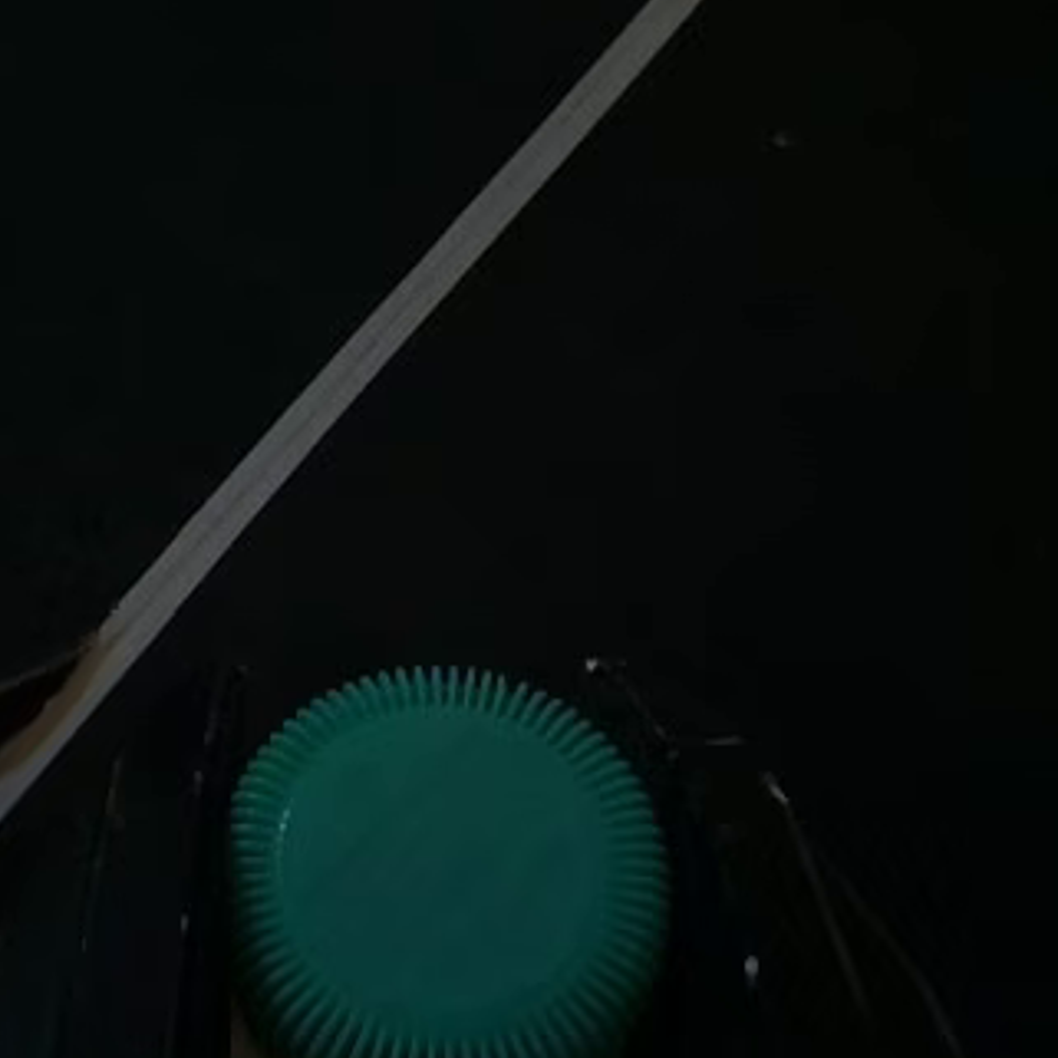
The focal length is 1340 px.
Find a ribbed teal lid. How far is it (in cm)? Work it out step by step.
Pixel: (449, 858)
Endpoints: (235, 904), (664, 904)
Size in the image = 664 − 235 = 429 px
Physical size ≈ 2.5 cm
Depth = focal length × physical size / size in the image = 1340 × 2.5 / 429 = 7.8 cm
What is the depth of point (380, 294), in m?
1.003
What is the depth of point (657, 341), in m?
0.948
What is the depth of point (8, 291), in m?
1.060
